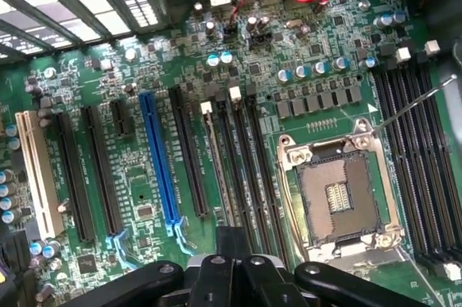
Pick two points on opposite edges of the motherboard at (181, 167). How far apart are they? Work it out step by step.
Physical span ≈ 31.6 cm
Edge pixels: (1, 199), (448, 122)
Span in the image = √((448 − 1)² + (199 − 122)²) = 454 px
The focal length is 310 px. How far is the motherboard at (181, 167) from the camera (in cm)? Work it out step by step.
Depth = focal length × physical span / span in the image = 310 × 31.6 / 454 = 21.6 cm
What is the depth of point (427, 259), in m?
0.211
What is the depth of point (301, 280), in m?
0.091
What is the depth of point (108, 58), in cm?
22.1
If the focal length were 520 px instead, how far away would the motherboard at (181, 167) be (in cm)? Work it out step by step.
Depth = focal length × physical span / span in the image = 520 × 31.6 / 454 = 36.2 cm
